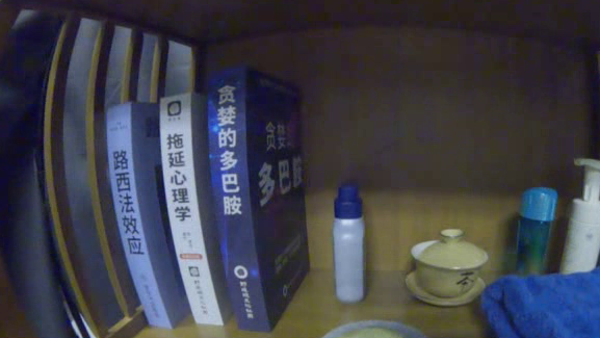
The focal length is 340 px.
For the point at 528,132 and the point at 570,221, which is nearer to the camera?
the point at 570,221

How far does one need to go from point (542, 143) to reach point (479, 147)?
88 millimetres

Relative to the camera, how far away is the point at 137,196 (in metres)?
0.288

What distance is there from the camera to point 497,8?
28.6 cm

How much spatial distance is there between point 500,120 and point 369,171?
18.4 centimetres

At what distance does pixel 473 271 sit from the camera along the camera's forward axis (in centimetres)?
28.2

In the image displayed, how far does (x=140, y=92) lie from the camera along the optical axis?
0.344 m

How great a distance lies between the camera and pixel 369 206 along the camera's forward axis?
1.381 feet

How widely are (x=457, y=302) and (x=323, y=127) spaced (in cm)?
28.1

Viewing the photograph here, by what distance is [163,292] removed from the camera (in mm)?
301

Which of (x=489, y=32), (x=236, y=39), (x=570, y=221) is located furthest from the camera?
(x=236, y=39)

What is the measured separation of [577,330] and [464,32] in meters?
0.400

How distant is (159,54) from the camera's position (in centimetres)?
35.8

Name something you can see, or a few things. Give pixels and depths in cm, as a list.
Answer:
- white pump bottle (585,218): 27.5 cm
- blue tube (536,231): 29.0 cm
- blue cap (348,207): 33.7 cm

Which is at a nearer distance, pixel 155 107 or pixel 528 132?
pixel 155 107

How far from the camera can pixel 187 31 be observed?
1.248 feet

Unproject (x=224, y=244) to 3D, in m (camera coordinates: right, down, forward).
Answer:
(-0.068, 0.072, 0.288)

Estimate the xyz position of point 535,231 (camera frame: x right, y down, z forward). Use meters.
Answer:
(0.245, 0.066, 0.291)
